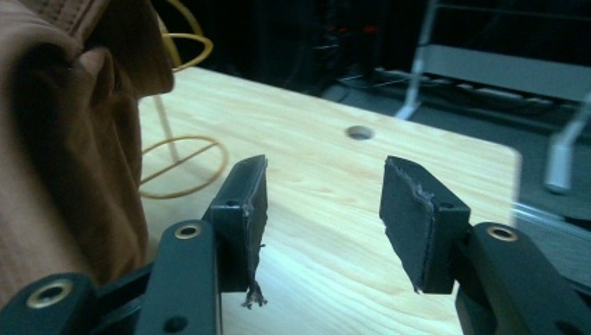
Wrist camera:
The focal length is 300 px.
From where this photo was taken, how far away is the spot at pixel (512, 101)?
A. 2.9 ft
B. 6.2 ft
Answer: B
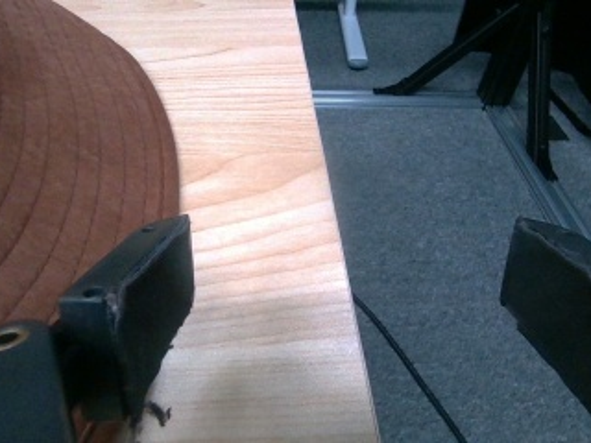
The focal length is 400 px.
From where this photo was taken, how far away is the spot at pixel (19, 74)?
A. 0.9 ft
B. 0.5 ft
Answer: B
